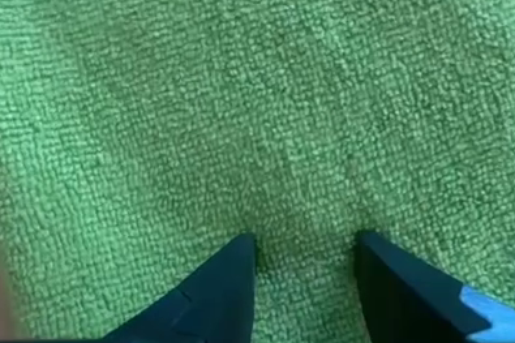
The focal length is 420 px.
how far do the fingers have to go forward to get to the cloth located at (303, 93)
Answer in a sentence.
For the fingertips to be even with the cloth located at (303, 93), the arm must advance 0.6 in.

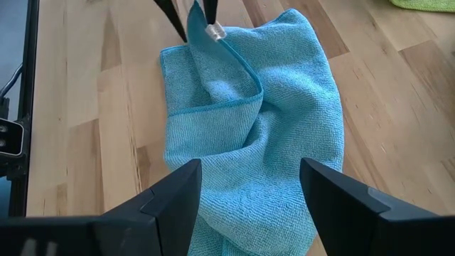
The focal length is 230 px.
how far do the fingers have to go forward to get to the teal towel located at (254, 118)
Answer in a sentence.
For the fingertips to be even with the teal towel located at (254, 118), the arm must advance 4.9 in.

